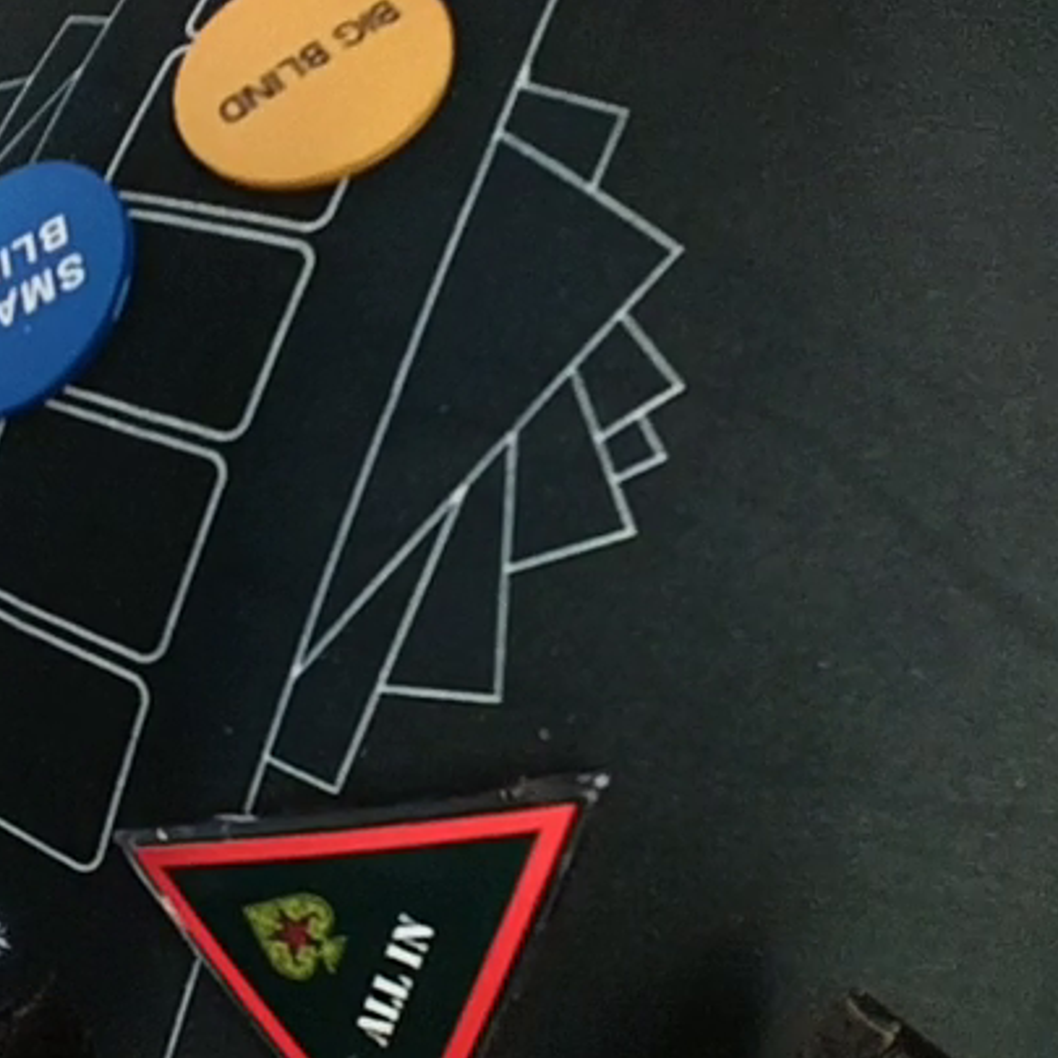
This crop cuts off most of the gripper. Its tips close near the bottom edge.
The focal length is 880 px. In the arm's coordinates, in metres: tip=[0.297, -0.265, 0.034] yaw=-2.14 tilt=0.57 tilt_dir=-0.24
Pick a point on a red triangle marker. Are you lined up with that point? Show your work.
Red triangle marker: at (367, 939)
Where the gripper would land: (471, 1007)
Gap right in the picture ≈ -0.014 m
Gap up in the picture ≈ 0.009 m
Picture right, in the arm's axes = (cos(yaw), sin(yaw)) = (cos(-2.14), sin(-2.14)) = (-0.539, -0.842)
Picture up, in the arm's axes = (-sin(yaw), cos(yaw)) = (0.842, -0.539)
Move = gap right × picture right + gap up × picture up = -0.014 × (-0.539, -0.842) + 0.009 × (0.842, -0.539) = (0.015, 0.007) m
Target = tip + move = (0.297, -0.265) + (0.015, 0.007) = (0.312, -0.258) m
Length of the move = √(0.015² + 0.007²) = 0.017 m
Lined up (within 0.02 m)? 0.017 < 0.02, so yes
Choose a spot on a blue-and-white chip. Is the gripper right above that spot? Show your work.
Blue-and-white chip: at (24, 283)
Where the gripper would land: (471, 1007)
Gap right in the picture ≈ -0.077 m
Gap up in the picture ≈ 0.111 m
Picture right, in the arm's axes = (cos(yaw), sin(yaw)) = (cos(-2.14), sin(-2.14)) = (-0.539, -0.842)
Picture up, in the arm's axes = (-sin(yaw), cos(yaw)) = (0.842, -0.539)
Move = gap right × picture right + gap up × picture up = -0.077 × (-0.539, -0.842) + 0.111 × (0.842, -0.539) = (0.135, 0.005) m
Target = tip + move = (0.297, -0.265) + (0.135, 0.005) = (0.432, -0.260) m
Length of the move = √(0.135² + 0.005²) = 0.135 m
Lined up (within 0.02 m)? 0.135 ≥ 0.02, so no
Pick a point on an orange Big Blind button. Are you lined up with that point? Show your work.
Orange Big Blind button: at (320, 69)
Where the gripper would land: (471, 1007)
Gap right in the picture ≈ -0.024 m
Gap up in the picture ≈ 0.144 m
Picture right, in the arm's axes = (cos(yaw), sin(yaw)) = (cos(-2.14), sin(-2.14)) = (-0.539, -0.842)
Picture up, in the arm's axes = (-sin(yaw), cos(yaw)) = (0.842, -0.539)
Move = gap right × picture right + gap up × picture up = -0.024 × (-0.539, -0.842) + 0.144 × (0.842, -0.539) = (0.134, -0.057) m
Target = tip + move = (0.297, -0.265) + (0.134, -0.057) = (0.431, -0.322) m
Length of the move = √(0.134² + (-0.057)²) = 0.146 m
Lined up (within 0.02 m)? 0.146 ≥ 0.02, so no
